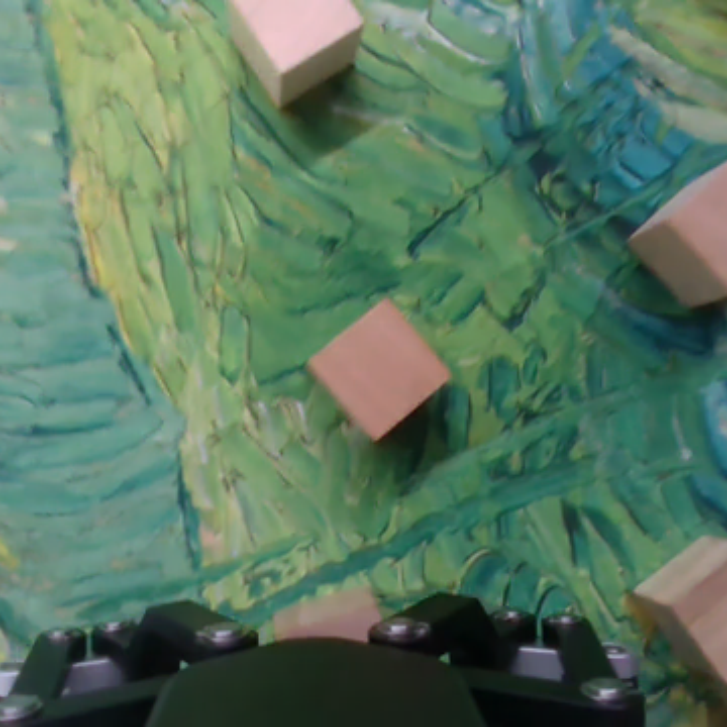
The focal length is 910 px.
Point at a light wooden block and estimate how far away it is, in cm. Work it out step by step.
Location: (293, 33)
Edges: (243, 53), (356, 53)
Span in pixels = 356 - 243 = 113 px
Physical span ≈ 3.5 cm
Distance = focal length × physical span / span in pixels = 910 × 3.5 / 113 = 28.2 cm
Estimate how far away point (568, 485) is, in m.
0.29
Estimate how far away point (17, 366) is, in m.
0.28
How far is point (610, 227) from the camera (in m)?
0.30
